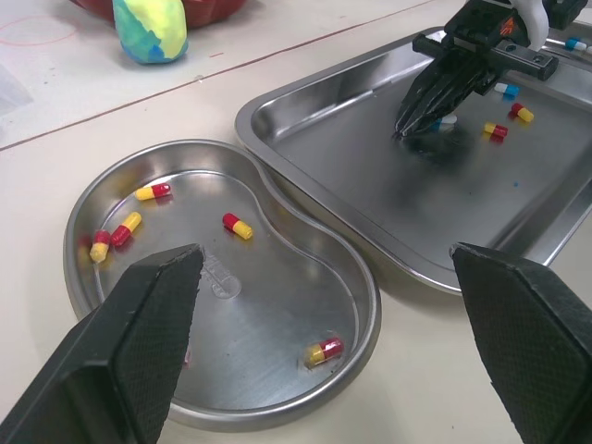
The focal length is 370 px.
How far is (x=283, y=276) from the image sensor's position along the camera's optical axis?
0.620ft

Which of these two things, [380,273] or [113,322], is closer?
[113,322]

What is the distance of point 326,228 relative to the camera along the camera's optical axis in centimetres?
18.6

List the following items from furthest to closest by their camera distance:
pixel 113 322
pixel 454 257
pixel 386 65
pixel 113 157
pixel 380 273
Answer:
pixel 386 65
pixel 113 157
pixel 380 273
pixel 454 257
pixel 113 322

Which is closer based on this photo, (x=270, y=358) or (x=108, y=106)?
(x=270, y=358)

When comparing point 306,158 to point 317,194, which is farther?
point 306,158

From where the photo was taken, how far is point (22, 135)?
26.2 cm

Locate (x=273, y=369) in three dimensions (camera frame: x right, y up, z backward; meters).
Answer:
(-0.011, -0.062, -0.156)

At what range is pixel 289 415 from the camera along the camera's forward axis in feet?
0.416

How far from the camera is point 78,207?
0.190m

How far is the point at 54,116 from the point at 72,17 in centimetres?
22.3

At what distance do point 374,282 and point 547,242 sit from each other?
97 millimetres

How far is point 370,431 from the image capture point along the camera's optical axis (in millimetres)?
138

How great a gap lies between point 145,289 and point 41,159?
235 millimetres

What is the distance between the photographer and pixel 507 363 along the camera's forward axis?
76mm

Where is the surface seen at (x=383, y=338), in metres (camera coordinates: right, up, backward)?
(0.039, -0.051, -0.164)

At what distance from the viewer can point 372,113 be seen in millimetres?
299

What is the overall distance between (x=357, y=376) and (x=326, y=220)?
8.2 centimetres

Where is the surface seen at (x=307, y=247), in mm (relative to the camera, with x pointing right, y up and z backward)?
(5, -12, -197)

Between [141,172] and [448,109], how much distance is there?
0.222 meters

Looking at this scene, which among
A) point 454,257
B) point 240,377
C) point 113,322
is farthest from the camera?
point 240,377

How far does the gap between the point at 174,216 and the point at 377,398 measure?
0.485 feet

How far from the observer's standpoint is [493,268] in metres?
0.082
